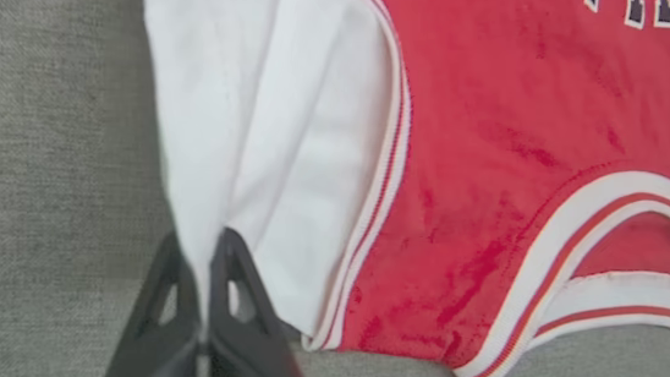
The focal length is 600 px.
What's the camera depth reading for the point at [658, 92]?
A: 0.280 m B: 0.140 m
A
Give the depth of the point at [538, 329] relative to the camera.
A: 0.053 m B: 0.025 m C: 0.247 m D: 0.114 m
C
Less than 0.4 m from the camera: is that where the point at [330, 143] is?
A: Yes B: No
A
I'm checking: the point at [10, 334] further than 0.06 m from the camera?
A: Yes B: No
A
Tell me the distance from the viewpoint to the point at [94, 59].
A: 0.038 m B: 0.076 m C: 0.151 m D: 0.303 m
C
